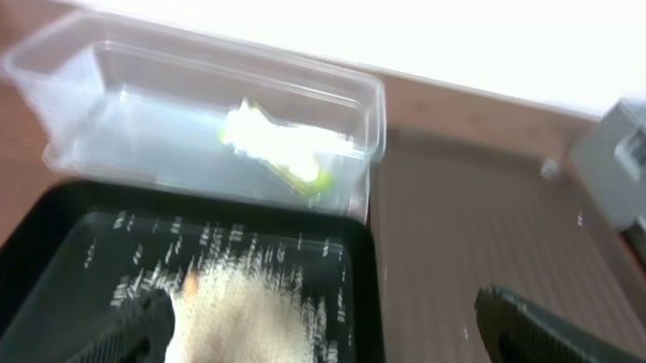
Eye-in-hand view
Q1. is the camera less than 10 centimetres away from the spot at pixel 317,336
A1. no

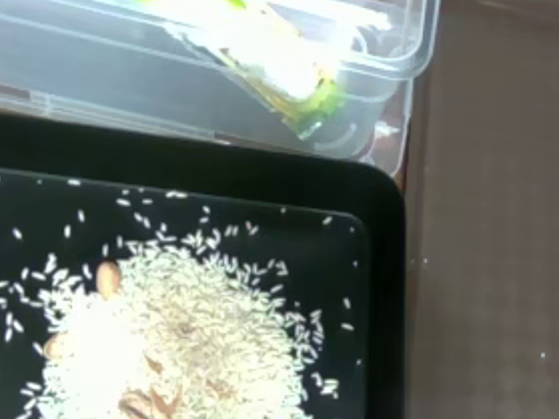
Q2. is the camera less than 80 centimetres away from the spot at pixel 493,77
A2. yes

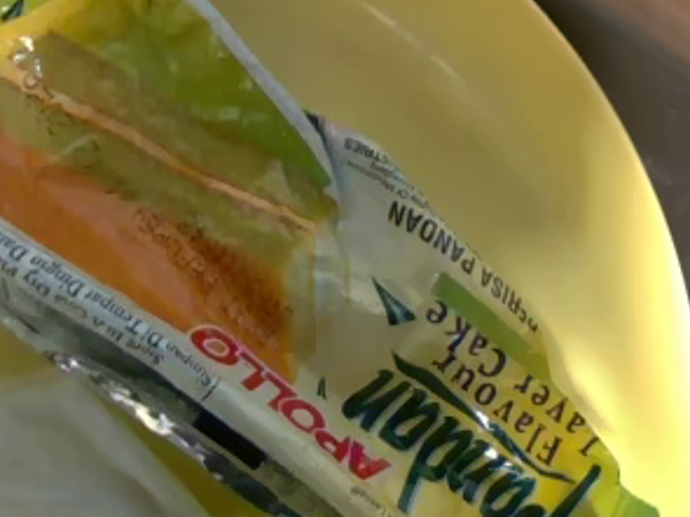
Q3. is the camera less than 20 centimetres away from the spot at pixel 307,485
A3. yes

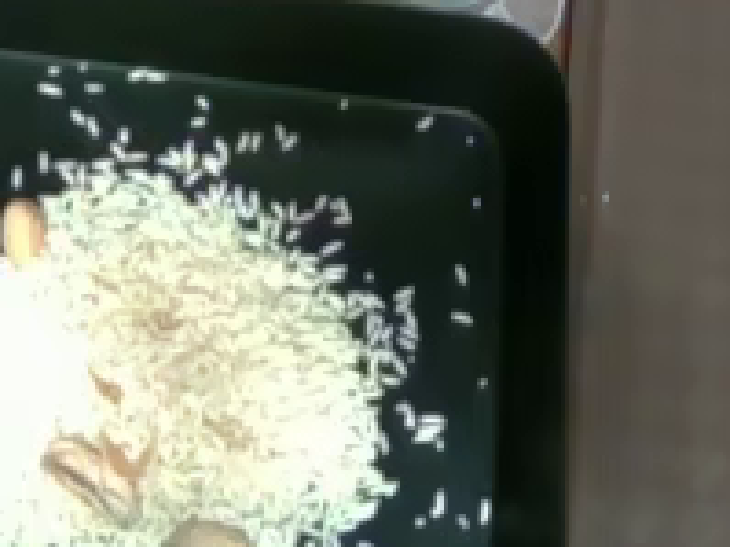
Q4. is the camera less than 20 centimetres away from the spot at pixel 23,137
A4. no

